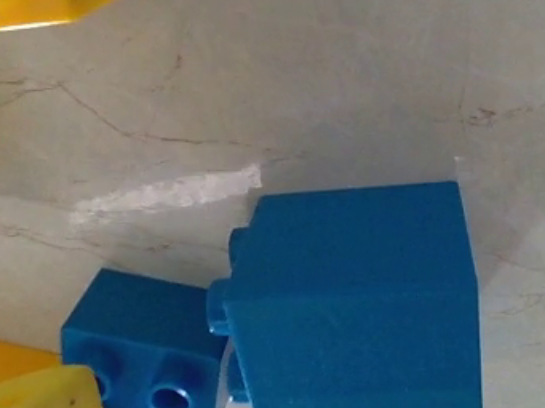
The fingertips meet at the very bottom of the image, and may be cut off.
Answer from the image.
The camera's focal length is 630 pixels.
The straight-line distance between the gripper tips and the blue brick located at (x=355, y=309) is 13 mm.
